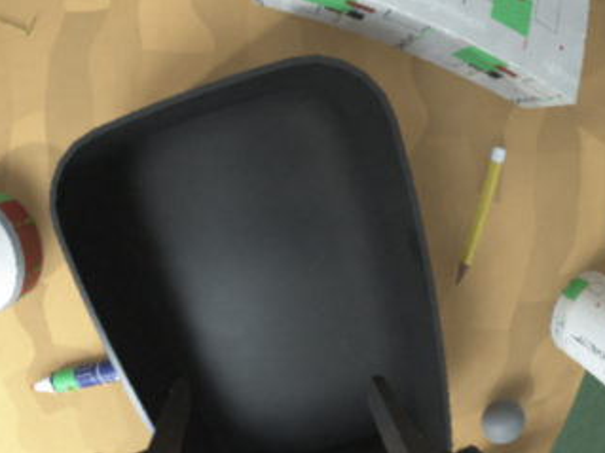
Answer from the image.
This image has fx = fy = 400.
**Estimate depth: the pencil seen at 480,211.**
About 10 inches.

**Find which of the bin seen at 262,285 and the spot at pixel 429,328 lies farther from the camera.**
The bin seen at 262,285.

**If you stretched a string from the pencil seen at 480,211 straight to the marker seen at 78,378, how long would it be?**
About 12 inches.

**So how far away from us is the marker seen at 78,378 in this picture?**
About 10 inches.

